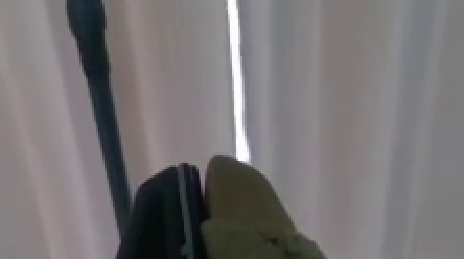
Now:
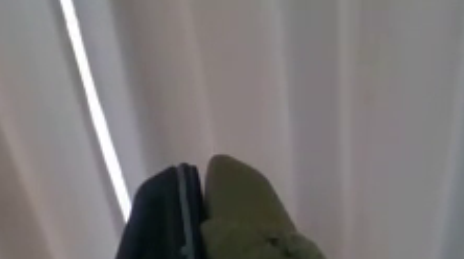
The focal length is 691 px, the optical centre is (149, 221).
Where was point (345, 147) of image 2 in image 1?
[441, 30]
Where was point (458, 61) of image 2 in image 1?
out of view
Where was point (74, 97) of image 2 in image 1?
out of view
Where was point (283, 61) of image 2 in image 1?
out of view
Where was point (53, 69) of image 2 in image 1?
out of view
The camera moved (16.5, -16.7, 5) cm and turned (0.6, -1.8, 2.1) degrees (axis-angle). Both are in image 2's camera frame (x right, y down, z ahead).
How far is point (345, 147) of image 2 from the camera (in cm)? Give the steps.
In image 1: (441, 30)
Lens distortion: small
Corrected for the turn = (441, 30) rotated by (-0.6, 1.8, -2.1) degrees = (459, 24)
Disparity in y = 24 - 147 = -123 px
Pixels from centre = 24 - 221 = -197 px
Depth = (focal length * move down - pixels from centre * move ahead) / disparity = (691 * (-16.7) - (-197) * 5) / (-123) = (-11539.7 - (-985)) / (-123) = -10554.7 / (-123) = 85.8 cm
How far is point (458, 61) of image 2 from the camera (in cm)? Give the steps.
In image 1: out of view, so can't triangulate
Estimated depth: about 75.3 cm
